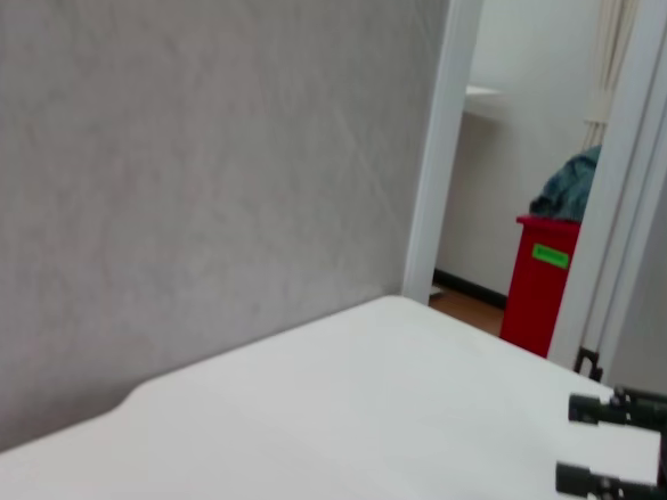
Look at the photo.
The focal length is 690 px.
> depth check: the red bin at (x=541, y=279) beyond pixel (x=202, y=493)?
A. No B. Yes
B
